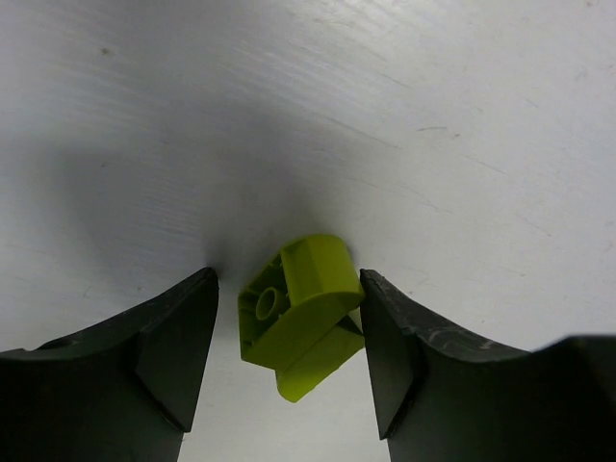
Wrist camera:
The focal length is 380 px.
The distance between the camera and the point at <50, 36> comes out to 9 centimetres.
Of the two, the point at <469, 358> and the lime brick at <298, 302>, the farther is the lime brick at <298, 302>.
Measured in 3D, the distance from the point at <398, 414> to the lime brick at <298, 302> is 5 centimetres.
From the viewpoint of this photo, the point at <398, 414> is 9 centimetres away.
